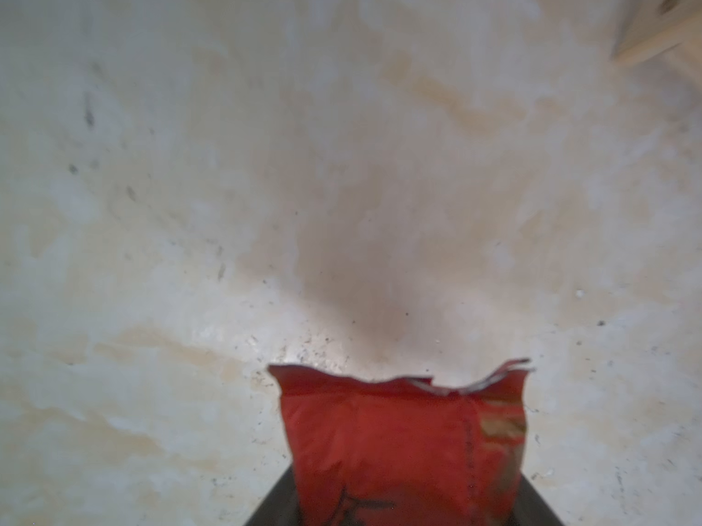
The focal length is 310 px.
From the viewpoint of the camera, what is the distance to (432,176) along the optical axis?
0.127m

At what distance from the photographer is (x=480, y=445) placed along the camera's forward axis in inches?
2.45

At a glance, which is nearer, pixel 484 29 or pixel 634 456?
pixel 484 29

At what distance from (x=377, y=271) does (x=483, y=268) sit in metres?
0.049

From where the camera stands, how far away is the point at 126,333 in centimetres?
14.2

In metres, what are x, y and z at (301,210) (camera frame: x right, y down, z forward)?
(-0.019, -0.020, 0.131)

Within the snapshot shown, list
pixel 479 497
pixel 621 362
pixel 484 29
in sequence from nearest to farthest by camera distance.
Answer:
1. pixel 479 497
2. pixel 484 29
3. pixel 621 362

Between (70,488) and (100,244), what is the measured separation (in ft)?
0.368

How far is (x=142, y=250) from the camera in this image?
0.135m

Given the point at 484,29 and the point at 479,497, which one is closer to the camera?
the point at 479,497

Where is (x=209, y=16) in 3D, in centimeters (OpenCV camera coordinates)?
(-4.7, -7.9, 11.8)

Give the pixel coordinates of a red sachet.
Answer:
(399, 442)

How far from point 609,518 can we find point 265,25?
300 mm

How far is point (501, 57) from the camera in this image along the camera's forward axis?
4.64 inches

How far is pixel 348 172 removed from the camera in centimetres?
12.8

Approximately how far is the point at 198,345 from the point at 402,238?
9.9 cm

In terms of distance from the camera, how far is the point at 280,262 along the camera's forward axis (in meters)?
0.135

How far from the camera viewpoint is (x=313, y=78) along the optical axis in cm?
12.1
